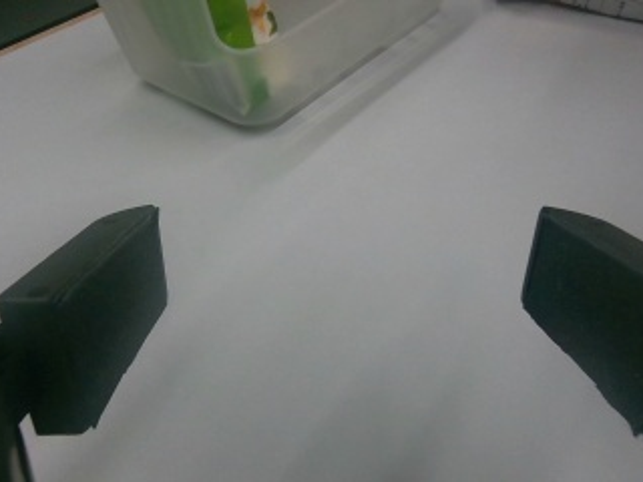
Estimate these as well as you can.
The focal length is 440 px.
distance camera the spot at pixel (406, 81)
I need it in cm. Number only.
28.0
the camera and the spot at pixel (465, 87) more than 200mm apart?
Yep
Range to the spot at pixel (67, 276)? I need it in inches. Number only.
2.8
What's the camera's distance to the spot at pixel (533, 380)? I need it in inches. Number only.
5.8
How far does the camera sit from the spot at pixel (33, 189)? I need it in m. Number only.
0.233
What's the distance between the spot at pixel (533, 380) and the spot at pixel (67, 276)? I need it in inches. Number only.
5.6
